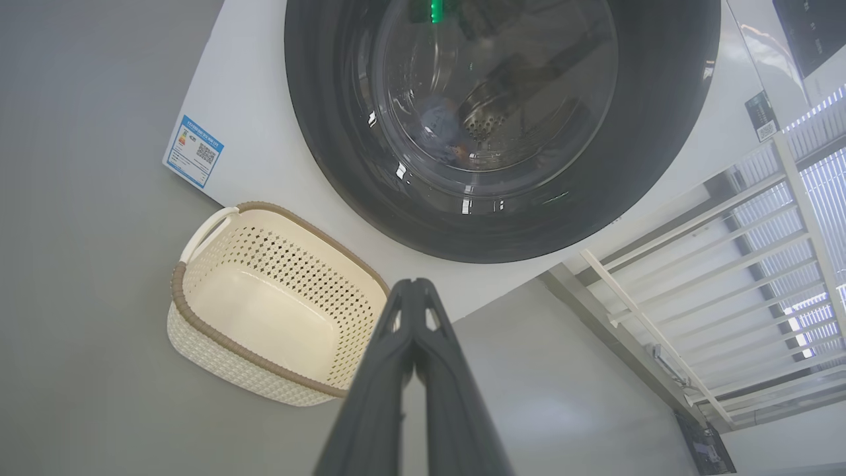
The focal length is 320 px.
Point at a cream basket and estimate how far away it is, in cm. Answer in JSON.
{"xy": [217, 359], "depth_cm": 35.3}
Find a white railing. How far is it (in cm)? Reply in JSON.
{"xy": [694, 277], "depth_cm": 139.4}
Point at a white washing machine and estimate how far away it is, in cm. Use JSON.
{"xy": [252, 113], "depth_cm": 43.2}
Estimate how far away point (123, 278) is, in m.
0.40
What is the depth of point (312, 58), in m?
0.36
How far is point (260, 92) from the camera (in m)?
0.41
